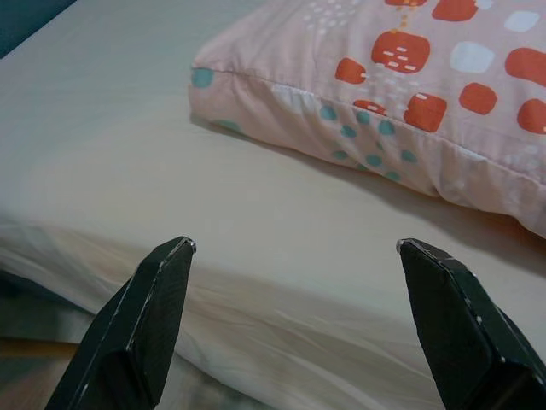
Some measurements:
(1) Is the point at column 175, row 273 located more distant from the camera compared to the point at column 77, row 255? Answer yes or no.
Solution: No
(2) How long would a straight line from the point at column 175, row 273 to the point at column 484, row 137 be? Give it in millimeters. Just the number.
Solution: 230
(3) distance camera the point at column 228, row 294
Give it in millimeters. Just the number.
Solution: 340
(4) How much farther than the point at column 459, row 392 is the point at column 522, row 176 from the camera? Give it in millimeters. Just the number.
Solution: 155
(5) Tell me if the point at column 484, row 137 is nearer to the camera than 400mm. Answer yes or no.
Solution: Yes
(6) Tell me the distance from the camera to the point at column 251, row 272. Give it in millimeters. Just the number.
Solution: 325
(7) Determine the distance from the point at column 77, row 255 to the point at column 459, row 392. Give it in millimeters. Just the number.
Solution: 401
